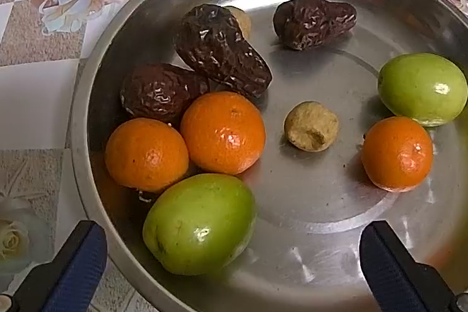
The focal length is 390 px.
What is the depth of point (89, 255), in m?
0.096
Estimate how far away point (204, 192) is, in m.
0.147
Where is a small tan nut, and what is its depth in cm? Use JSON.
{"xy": [311, 124], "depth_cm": 18.0}
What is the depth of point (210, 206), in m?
0.144
